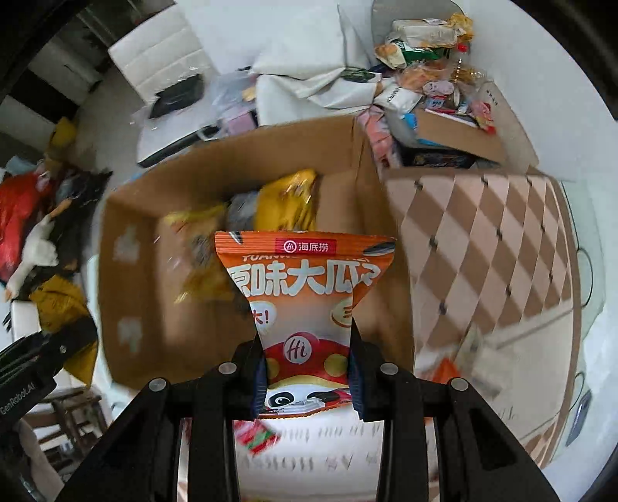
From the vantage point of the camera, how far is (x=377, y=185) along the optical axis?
19.0 cm

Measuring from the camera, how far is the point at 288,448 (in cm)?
26.8

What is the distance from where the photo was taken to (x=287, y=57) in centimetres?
52.5

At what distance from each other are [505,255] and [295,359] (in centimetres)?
33.7

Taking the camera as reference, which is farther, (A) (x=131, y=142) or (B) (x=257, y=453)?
(A) (x=131, y=142)

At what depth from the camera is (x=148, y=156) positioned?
70.2 centimetres

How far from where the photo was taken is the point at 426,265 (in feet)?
0.896

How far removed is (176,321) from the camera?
0.982 feet

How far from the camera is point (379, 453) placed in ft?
0.819

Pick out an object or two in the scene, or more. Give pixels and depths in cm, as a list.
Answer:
- worktop (483, 239): 26.4 cm
- orange seed packet (307, 305): 9.4 cm

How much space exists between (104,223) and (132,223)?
0.171 feet

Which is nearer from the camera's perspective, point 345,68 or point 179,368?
point 179,368

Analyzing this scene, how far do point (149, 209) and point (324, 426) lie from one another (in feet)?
1.270

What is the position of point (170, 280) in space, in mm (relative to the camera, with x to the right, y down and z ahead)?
(-200, 26, 307)

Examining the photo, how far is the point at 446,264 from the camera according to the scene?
0.269m

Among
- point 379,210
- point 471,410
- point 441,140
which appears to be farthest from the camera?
point 441,140

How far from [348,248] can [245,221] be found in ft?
0.650

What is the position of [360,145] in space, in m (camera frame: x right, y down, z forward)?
(0.049, -0.109, 0.199)
